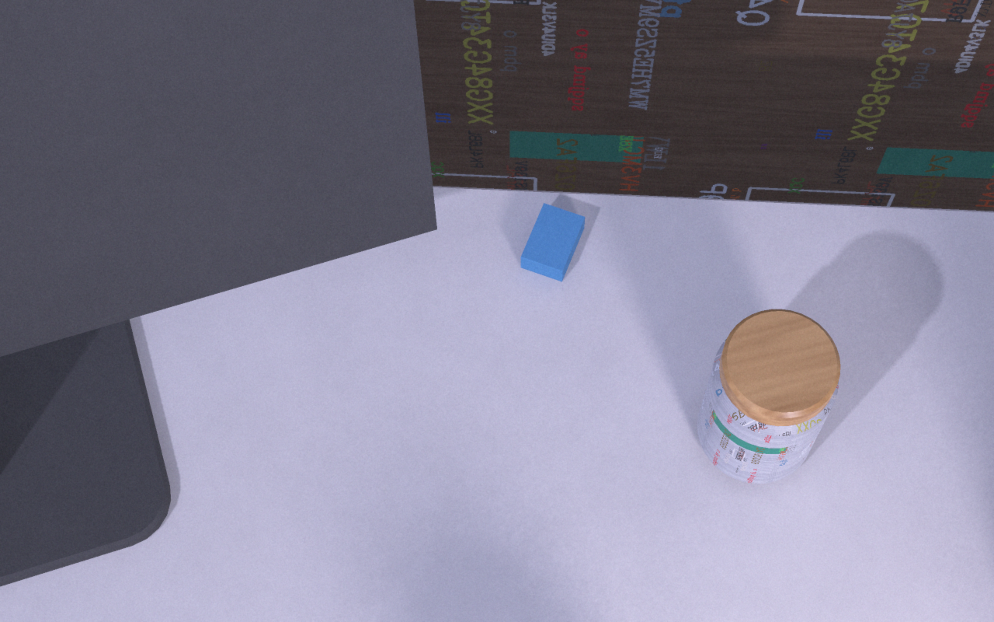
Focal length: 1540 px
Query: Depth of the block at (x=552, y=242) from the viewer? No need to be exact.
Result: It's roughly 0.85 metres from the lens.
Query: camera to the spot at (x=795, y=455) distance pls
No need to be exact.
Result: I'd say 0.76 metres.
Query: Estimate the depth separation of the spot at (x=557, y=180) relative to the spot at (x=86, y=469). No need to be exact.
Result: by 0.69 metres
